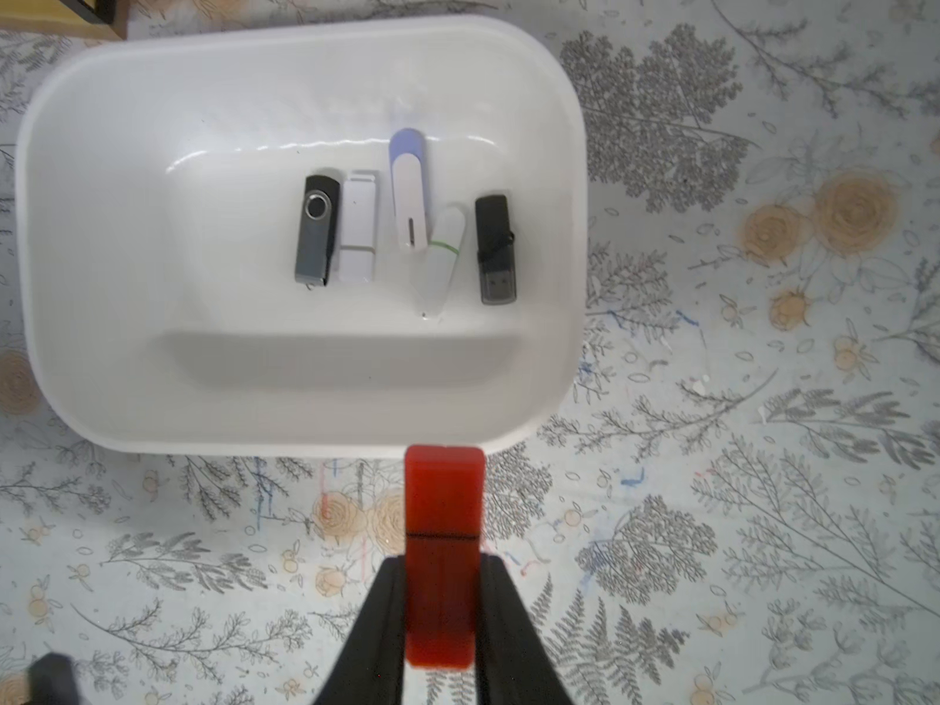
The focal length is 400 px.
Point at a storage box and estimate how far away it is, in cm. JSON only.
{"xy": [83, 293], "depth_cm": 19.9}
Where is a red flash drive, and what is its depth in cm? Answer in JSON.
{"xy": [443, 501], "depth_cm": 8.2}
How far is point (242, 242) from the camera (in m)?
0.232
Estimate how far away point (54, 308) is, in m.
0.186
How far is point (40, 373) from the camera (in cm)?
17.8
